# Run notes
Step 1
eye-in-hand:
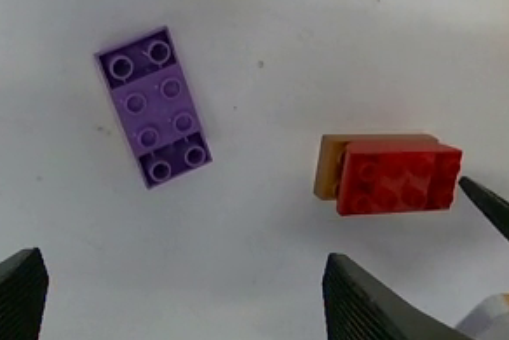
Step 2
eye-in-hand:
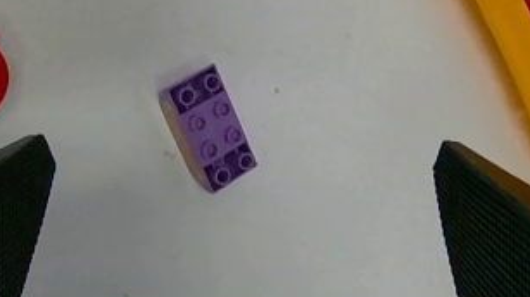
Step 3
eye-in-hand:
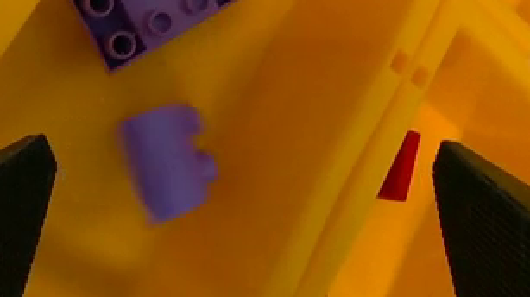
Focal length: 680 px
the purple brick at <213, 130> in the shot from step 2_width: 3.5 cm
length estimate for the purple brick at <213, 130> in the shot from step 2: 6.1 cm
